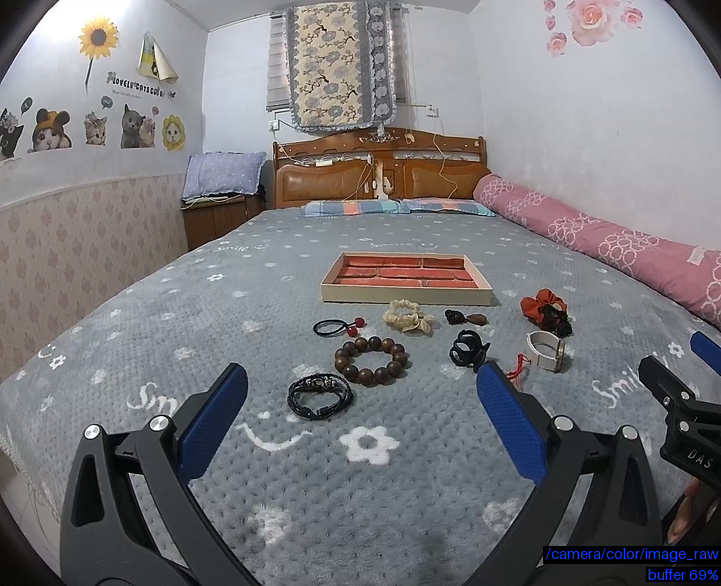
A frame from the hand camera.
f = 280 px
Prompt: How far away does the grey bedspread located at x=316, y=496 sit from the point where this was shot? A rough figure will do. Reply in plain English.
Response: It's 0.17 m away.

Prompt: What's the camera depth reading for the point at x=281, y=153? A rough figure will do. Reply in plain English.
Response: Roughly 2.08 m.

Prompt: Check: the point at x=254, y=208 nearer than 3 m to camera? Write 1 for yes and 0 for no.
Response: 1

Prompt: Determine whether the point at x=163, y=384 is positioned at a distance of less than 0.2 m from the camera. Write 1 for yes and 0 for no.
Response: 0

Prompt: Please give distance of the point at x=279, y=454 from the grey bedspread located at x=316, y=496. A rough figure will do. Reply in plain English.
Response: roughly 0.06 m

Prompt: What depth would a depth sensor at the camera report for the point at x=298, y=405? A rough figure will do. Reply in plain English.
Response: 0.27 m.

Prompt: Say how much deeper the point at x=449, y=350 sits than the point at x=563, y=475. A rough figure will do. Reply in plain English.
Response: The point at x=449, y=350 is farther by 0.34 m.

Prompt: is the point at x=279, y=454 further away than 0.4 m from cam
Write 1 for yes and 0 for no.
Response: 0

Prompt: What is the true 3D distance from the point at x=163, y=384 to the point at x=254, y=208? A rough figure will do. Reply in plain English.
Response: They're about 1.94 m apart.

